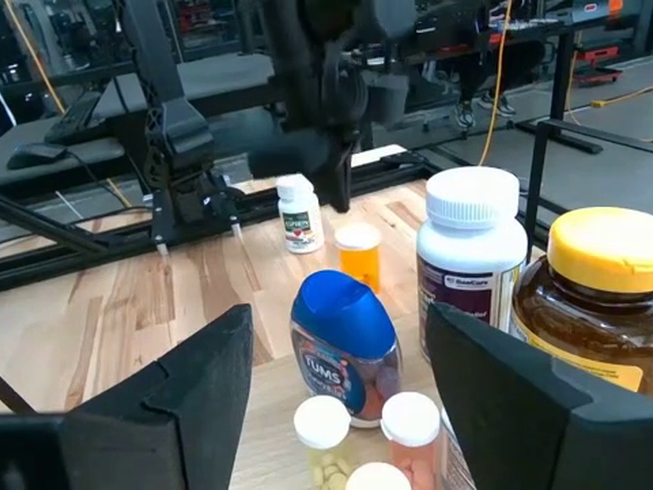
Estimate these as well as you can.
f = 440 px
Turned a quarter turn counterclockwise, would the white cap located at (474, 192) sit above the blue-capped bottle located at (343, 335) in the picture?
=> yes
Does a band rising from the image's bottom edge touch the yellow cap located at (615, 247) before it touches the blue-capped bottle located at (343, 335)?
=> no
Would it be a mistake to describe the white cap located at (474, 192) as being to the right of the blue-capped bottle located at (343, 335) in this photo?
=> no
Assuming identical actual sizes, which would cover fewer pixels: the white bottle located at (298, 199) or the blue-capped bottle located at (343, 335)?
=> the white bottle
